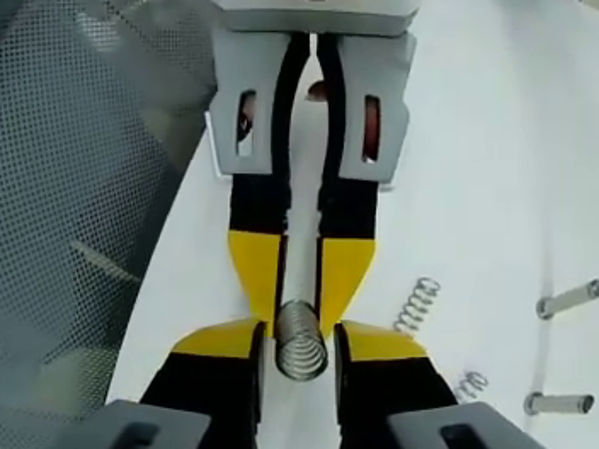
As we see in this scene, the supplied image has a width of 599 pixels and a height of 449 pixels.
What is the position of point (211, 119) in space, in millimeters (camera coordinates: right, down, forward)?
(-35, -41, 135)

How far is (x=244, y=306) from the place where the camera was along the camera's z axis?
21.8 centimetres

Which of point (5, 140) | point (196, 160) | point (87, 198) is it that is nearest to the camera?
point (5, 140)

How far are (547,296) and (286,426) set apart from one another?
194mm

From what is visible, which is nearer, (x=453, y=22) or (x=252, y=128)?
(x=252, y=128)

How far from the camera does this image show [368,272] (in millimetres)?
224

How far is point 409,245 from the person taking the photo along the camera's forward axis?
0.230 m

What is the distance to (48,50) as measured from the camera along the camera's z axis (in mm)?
177

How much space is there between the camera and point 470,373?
19.7 centimetres

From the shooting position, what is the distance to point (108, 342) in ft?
0.770

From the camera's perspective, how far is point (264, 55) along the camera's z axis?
12.8 centimetres

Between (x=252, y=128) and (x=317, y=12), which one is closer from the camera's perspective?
(x=317, y=12)

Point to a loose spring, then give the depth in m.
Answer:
(416, 305), 0.213 m

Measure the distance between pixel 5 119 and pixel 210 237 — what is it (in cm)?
15.6

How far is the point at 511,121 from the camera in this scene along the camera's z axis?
0.269 meters

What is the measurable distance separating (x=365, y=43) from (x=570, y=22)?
18.21 inches

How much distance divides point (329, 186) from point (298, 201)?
0.360 ft

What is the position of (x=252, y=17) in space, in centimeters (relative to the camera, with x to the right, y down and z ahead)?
(-1.7, -7.4, 11.3)
